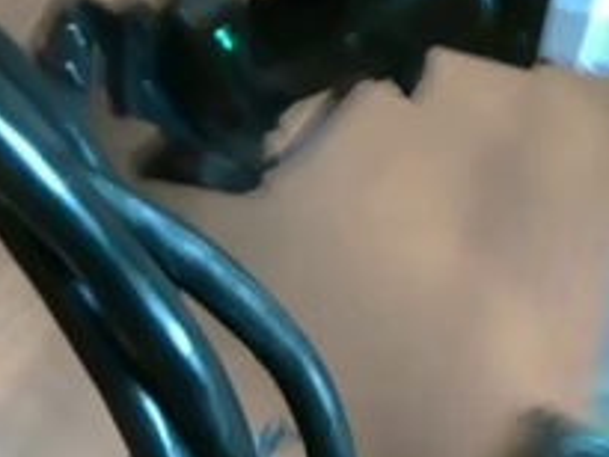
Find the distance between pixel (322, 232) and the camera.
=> Somewhere near 26.2 inches.
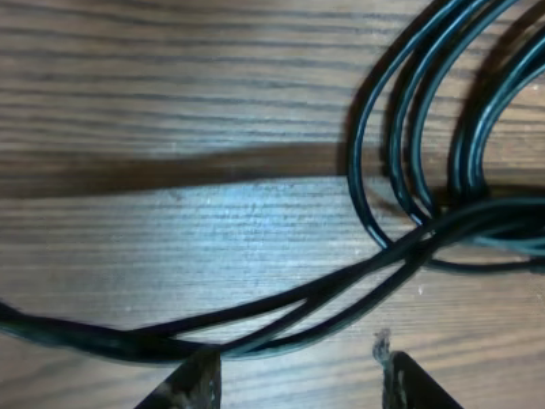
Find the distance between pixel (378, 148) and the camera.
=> Somewhere near 5.7 inches.
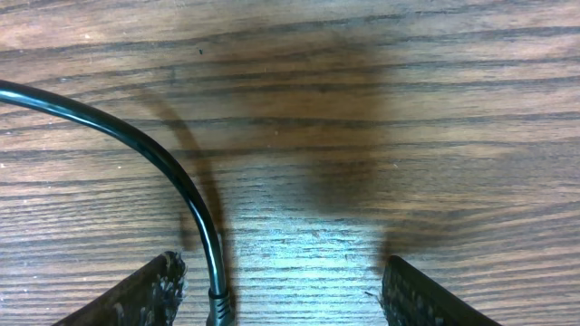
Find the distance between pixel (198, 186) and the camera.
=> Somewhere near 3.8 inches.
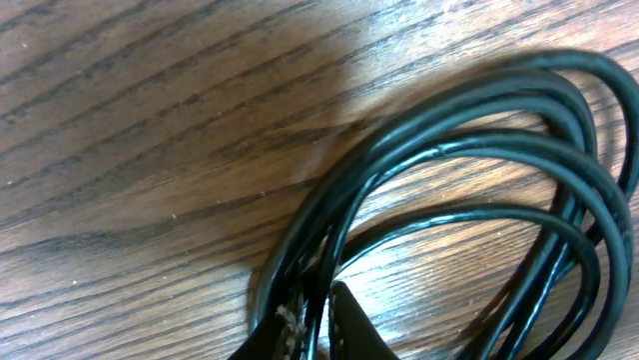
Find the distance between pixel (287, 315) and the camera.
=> Somewhere near 2.8 inches.
